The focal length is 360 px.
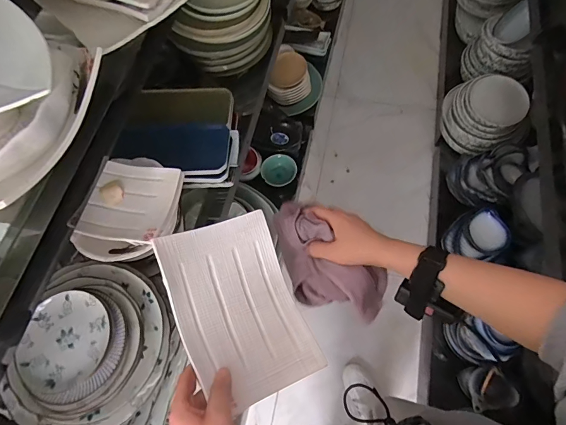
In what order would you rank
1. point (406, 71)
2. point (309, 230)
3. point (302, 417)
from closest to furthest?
point (309, 230) → point (302, 417) → point (406, 71)

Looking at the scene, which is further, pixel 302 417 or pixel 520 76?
pixel 520 76

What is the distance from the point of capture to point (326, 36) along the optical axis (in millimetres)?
1749

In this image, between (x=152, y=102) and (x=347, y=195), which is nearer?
(x=152, y=102)

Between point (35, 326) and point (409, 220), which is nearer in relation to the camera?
point (35, 326)

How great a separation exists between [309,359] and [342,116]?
156.8cm

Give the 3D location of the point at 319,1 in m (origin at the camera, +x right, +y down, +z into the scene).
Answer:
(0.201, -1.146, 1.969)

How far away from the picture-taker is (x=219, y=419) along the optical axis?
34.7 centimetres

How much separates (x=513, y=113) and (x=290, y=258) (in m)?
1.30

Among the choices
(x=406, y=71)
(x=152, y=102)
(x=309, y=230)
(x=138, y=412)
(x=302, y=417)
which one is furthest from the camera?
(x=406, y=71)

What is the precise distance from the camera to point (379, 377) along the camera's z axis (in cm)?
126.7

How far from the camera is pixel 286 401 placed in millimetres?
1259

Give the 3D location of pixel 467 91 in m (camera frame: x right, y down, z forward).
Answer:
(0.717, -0.471, 1.409)

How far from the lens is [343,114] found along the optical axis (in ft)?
6.05

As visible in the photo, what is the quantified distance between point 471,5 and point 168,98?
172.3 cm

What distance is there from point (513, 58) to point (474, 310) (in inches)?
60.53

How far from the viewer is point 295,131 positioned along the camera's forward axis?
4.717 ft

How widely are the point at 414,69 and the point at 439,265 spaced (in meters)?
1.92

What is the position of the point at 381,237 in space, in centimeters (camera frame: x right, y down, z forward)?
(12.0, 3.0, 43.9)

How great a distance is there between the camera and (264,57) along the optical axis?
3.455ft

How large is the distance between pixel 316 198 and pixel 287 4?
76.7 cm

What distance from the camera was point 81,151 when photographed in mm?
514

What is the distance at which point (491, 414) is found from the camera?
1.05 metres
